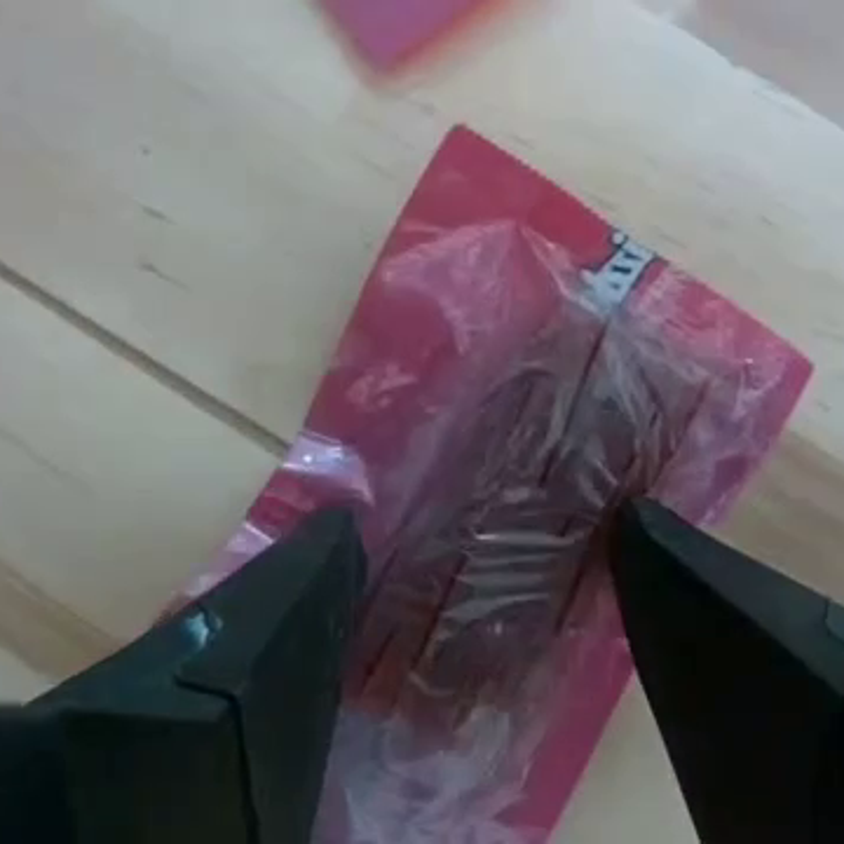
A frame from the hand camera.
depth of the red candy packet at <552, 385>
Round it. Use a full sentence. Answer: Looking through the camera, the red candy packet at <552, 385> is about 10 cm away.
